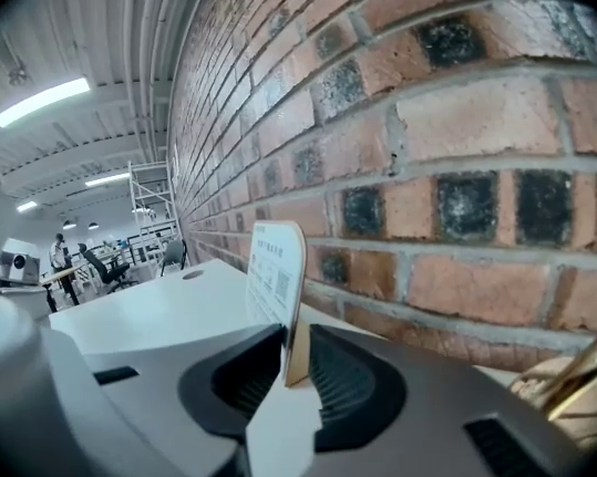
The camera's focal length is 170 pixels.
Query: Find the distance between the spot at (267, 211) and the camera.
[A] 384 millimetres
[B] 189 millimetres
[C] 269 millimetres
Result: [C] 269 millimetres
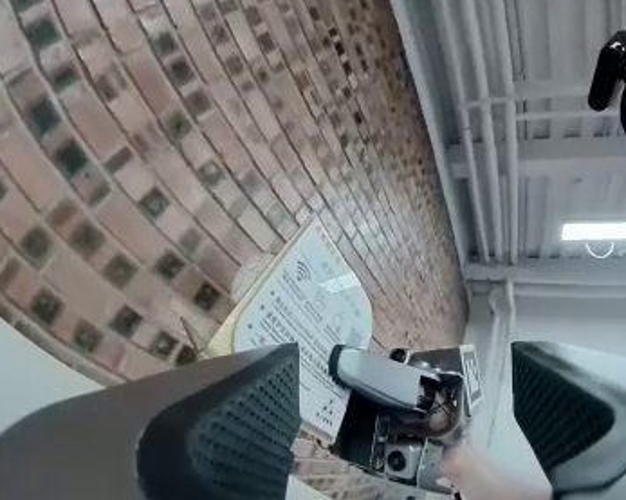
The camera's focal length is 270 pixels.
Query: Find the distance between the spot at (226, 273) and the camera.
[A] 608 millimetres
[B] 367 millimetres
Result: [A] 608 millimetres
